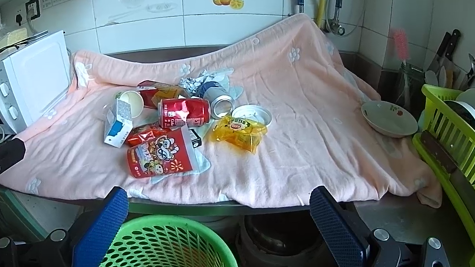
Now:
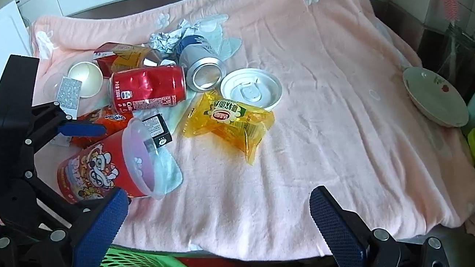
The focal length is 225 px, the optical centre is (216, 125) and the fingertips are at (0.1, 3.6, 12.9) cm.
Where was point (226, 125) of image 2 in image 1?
[237, 134]
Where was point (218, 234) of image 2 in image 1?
[236, 188]
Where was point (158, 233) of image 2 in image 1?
[199, 190]
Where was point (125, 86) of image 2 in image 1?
[171, 108]
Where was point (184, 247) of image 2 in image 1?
[216, 197]
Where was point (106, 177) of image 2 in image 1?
[169, 152]
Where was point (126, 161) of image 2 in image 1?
[185, 142]
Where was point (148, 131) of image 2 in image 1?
[189, 135]
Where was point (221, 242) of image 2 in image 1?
[239, 192]
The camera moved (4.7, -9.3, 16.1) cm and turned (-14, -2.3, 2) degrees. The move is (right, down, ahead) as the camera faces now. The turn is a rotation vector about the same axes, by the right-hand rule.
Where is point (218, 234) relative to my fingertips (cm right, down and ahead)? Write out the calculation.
Same point in image 1: (236, 188)
Lens distortion: too large to triangulate
Depth by eye ≈ 20.0 cm
Right of the camera ≈ 0.1 cm
Down from the camera ≈ 10.6 cm
From the fingertips = (right, down, depth) − fingertips = (0.1, 10.6, 20.0) − (0.1, 3.6, 12.9) = (0.0, 7.0, 7.1) cm
Between the fingers? no
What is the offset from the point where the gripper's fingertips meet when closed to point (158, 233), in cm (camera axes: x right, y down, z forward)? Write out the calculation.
Same point in image 1: (199, 190)
Lens distortion: too large to triangulate
Depth by eye ≈ 20.3 cm
Right of the camera ≈ -5.9 cm
Down from the camera ≈ 10.9 cm
From the fingertips = (right, down, depth) − fingertips = (-5.9, 10.9, 20.3) − (0.1, 3.6, 12.9) = (-6.0, 7.3, 7.4) cm
Between the fingers? no
